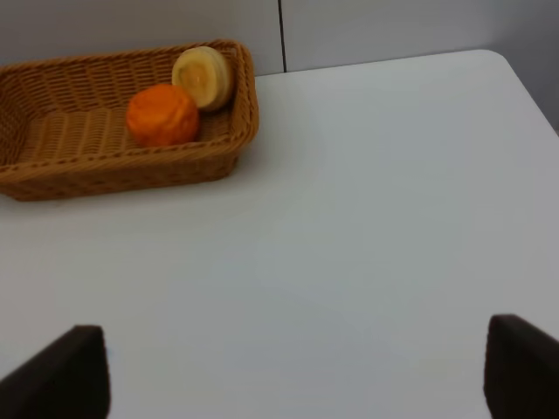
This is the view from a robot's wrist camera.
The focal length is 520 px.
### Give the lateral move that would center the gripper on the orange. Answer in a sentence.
It's 11.9 centimeters left.

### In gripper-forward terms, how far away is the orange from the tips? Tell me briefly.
About 42.8 centimeters.

